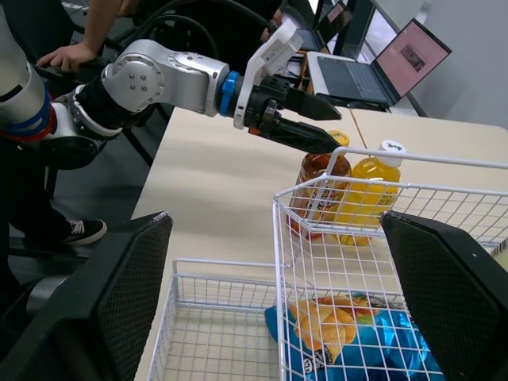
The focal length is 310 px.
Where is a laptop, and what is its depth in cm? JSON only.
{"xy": [378, 83], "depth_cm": 121.7}
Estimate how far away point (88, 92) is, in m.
0.35
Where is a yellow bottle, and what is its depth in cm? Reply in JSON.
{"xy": [369, 202], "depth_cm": 36.7}
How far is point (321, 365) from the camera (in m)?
0.24
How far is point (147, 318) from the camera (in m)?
0.08
